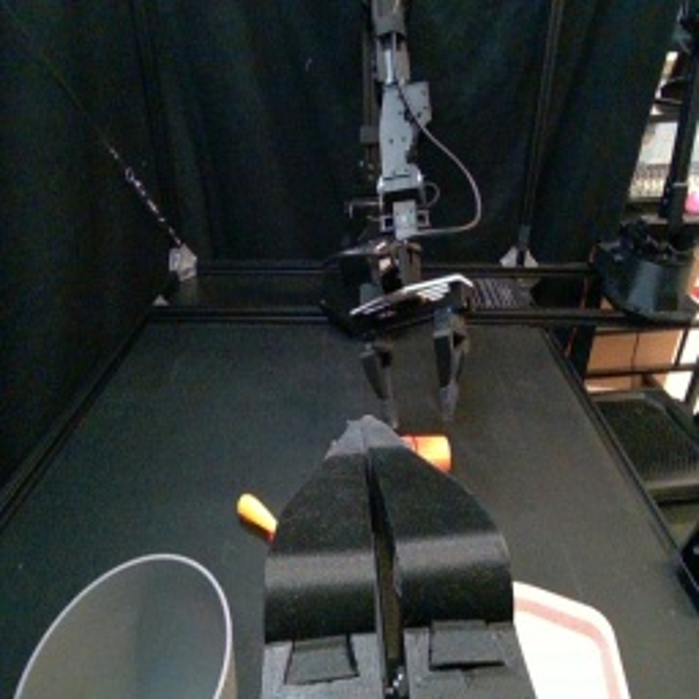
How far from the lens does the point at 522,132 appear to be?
35.62 inches
